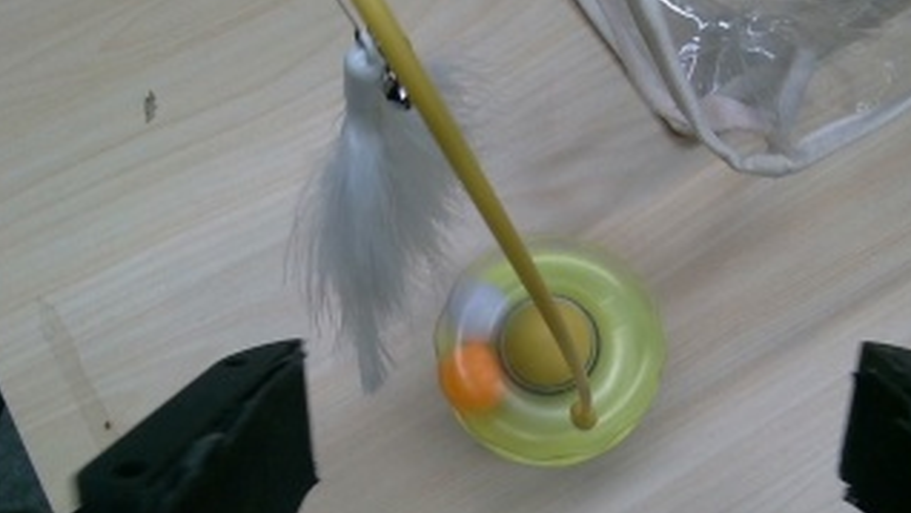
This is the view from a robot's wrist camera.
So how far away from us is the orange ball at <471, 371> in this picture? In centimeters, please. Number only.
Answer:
23.1
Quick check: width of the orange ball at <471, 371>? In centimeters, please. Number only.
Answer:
2.3
